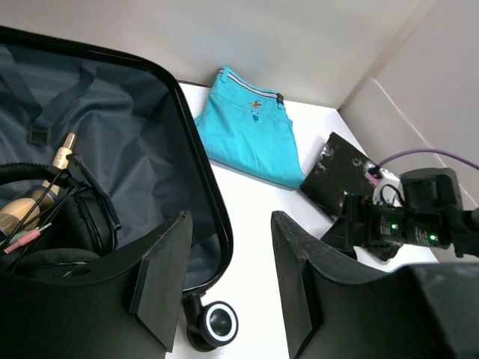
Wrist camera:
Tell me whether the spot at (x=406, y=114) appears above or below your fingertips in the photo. above
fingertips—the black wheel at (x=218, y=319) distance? 29 centimeters
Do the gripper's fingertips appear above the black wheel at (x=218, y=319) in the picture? yes
